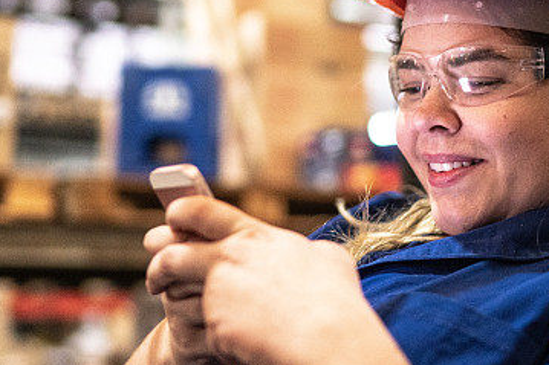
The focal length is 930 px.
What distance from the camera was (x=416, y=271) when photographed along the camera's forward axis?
1535 millimetres

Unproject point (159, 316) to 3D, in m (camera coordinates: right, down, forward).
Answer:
(-0.53, 0.62, 4.34)

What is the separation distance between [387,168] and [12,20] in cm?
178

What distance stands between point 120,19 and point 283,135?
11.1 feet

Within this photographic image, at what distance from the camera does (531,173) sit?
1483mm

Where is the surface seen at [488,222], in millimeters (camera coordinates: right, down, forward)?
(352, 65, 1532)

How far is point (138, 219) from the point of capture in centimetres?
408

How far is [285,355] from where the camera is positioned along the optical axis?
110 centimetres

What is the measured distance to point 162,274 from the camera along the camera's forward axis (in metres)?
1.29

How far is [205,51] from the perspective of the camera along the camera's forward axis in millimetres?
4920

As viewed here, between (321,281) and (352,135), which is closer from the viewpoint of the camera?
(321,281)

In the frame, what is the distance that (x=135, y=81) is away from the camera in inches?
172

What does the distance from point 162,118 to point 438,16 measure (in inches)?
115

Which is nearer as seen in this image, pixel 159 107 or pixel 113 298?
pixel 159 107

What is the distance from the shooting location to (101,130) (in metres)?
7.19

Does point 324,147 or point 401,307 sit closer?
point 401,307

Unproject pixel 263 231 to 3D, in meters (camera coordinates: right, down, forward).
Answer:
(-0.01, 0.06, 1.24)

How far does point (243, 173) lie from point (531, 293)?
3.28m

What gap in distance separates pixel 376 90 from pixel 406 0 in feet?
24.7

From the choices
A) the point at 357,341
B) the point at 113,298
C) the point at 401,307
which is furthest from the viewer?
the point at 113,298

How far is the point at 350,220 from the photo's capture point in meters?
1.82

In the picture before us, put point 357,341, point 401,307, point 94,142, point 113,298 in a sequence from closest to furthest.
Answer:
point 357,341
point 401,307
point 94,142
point 113,298

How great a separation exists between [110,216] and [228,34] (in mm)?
1183
